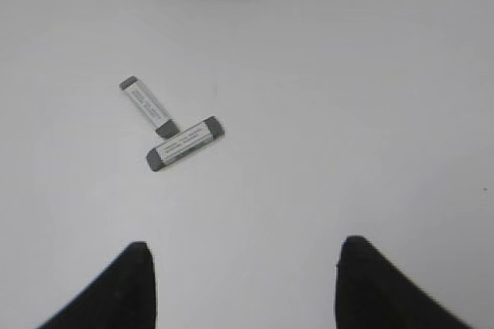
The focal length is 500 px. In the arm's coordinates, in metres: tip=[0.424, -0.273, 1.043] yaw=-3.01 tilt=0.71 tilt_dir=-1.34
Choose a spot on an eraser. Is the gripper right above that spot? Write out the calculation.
Eraser: at (155, 113)
Where the gripper would land: (271, 301)
Gap right in the picture ≈ -0.090 m
Gap up in the picture ≈ 0.147 m
Picture right, in the arm's axes = (cos(yaw), sin(yaw)) = (cos(-3.01), sin(-3.01)) = (-0.991, -0.131)
Picture up, in the arm's axes = (-sin(yaw), cos(yaw)) = (0.131, -0.991)
Move = gap right × picture right + gap up × picture up = -0.090 × (-0.991, -0.131) + 0.147 × (0.131, -0.991) = (0.108, -0.134) m
Target = tip + move = (0.424, -0.273) + (0.108, -0.134) = (0.532, -0.407) m
Length of the move = √(0.108² + (-0.134)²) = 0.172 m
Lined up (within 0.02 m)? 0.172 ≥ 0.02, so no
